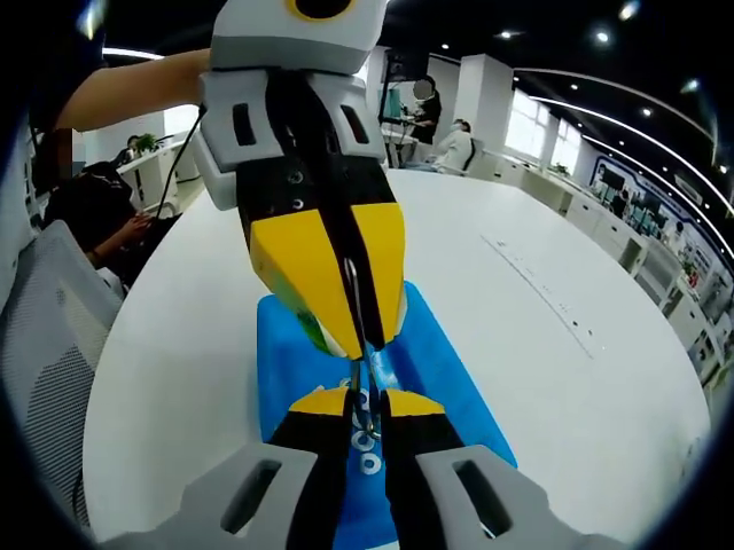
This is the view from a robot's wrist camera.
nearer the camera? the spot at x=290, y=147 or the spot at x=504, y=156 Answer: The closer one is the spot at x=290, y=147.
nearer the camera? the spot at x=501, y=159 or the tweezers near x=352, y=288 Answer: The closer one is the tweezers near x=352, y=288.
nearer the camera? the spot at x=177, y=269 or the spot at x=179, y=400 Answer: The closer one is the spot at x=179, y=400.
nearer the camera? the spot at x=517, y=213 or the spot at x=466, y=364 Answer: The closer one is the spot at x=466, y=364.
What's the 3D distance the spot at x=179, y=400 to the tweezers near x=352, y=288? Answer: 182 millimeters or so.
